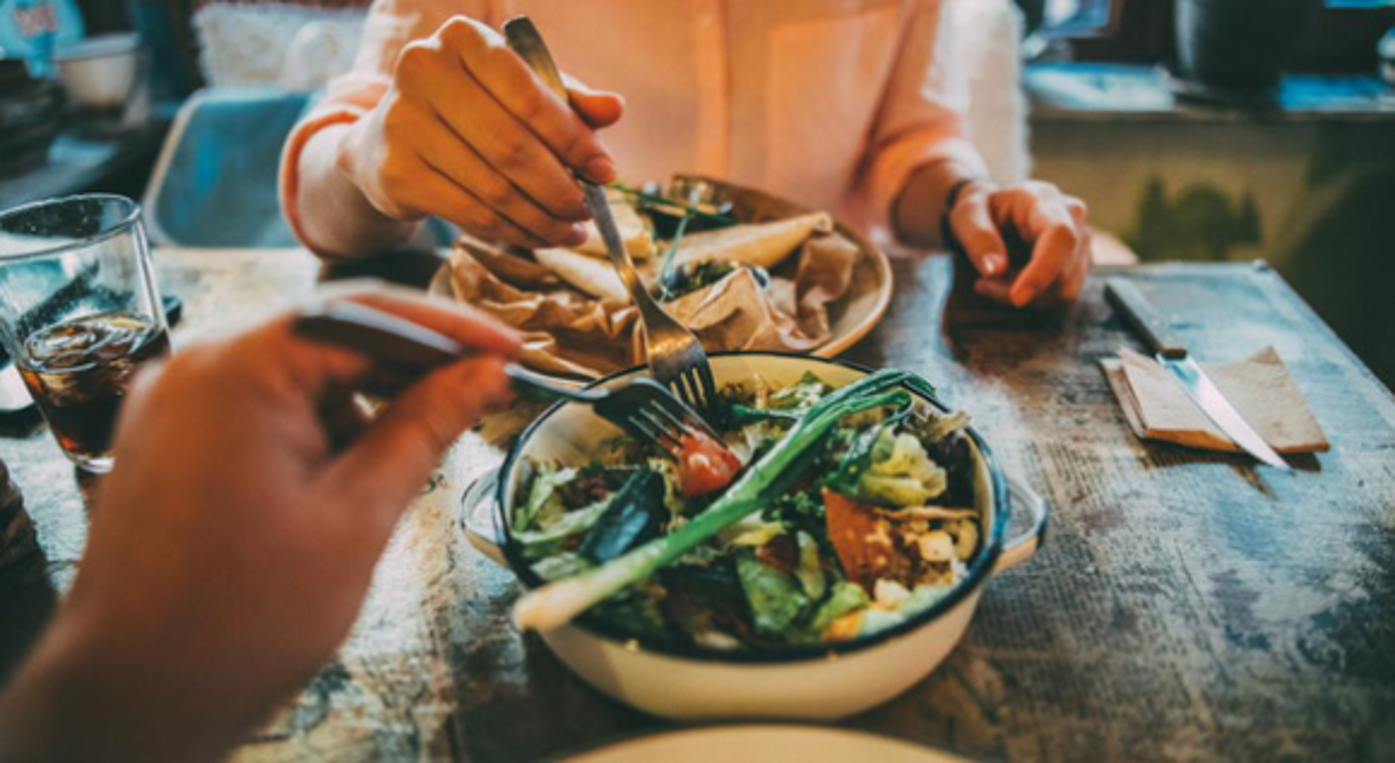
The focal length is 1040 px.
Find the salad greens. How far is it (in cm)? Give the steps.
Location: (761, 530)
Endpoints: (525, 559), (972, 482)
Size in pixels = √((972 - 525)² + (559 - 482)²) = 454 px
Real size ≈ 19.3 cm
Depth = focal length × real size / size in pixels = 1040 × 19.3 / 454 = 44.2 cm
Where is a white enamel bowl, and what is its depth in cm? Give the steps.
Location: (766, 672)
Endpoints: (472, 537), (972, 614)
Size in pixels = √((972 - 472)² + (614 - 537)²) = 506 px
Real size ≈ 19.0 cm
Depth = focal length × real size / size in pixels = 1040 × 19.0 / 506 = 39.1 cm
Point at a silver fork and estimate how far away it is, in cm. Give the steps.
Location: (443, 350)
Endpoints: (299, 316), (713, 432)
Size in pixels = √((713 - 299)² + (432 - 316)²) = 430 px
Real size ≈ 14.9 cm
Depth = focal length × real size / size in pixels = 1040 × 14.9 / 430 = 36.0 cm
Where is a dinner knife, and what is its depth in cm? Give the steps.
Location: (1186, 369)
Endpoints: (1107, 280), (1283, 470)
Size in pixels = √((1283 - 1107)² + (470 - 280)²) = 259 px
Real size ≈ 16.0 cm
Depth = focal length × real size / size in pixels = 1040 × 16.0 / 259 = 64.2 cm
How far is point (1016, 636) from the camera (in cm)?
45.9
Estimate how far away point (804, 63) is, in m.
0.938
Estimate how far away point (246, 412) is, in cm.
32.7
